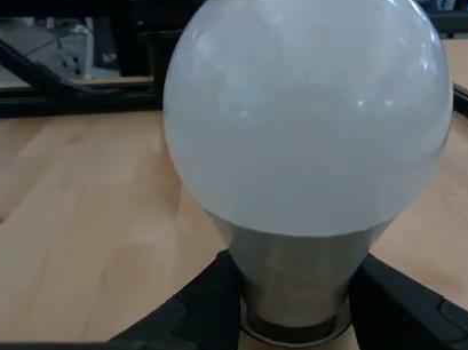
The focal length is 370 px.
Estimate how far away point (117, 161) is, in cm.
36.5
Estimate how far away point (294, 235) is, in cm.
6.3
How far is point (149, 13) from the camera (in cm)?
42.2
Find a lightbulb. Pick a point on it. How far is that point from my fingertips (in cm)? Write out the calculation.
Where the fingertips would meet: pixel (295, 263), depth ≈ 10.9 cm
Lightbulb: pixel (308, 87), depth ≈ 5.8 cm
Forward = object depth − fingertip depth = 5.8 − 10.9 = -5.1 cm
Right of the fingertips ≈ -0.3 cm
Down from the fingertips ≈ -3.6 cm
Total distance = √(forward² + right² + down²) = √((-5.1)² + (-0.3)² + (-3.6)²) = 6.2 cm
